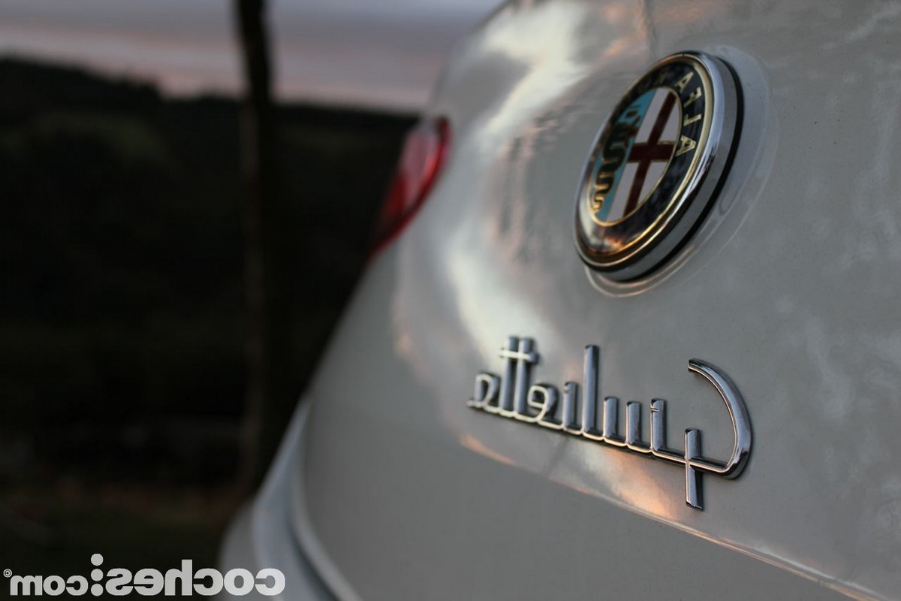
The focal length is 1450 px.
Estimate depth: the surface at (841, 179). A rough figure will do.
0.41 m

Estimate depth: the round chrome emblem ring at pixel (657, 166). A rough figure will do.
0.45 m

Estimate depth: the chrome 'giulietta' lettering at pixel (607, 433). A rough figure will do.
0.45 m

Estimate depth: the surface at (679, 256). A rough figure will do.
0.44 m

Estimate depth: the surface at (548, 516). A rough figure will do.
0.46 m

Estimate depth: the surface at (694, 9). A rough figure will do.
0.48 m

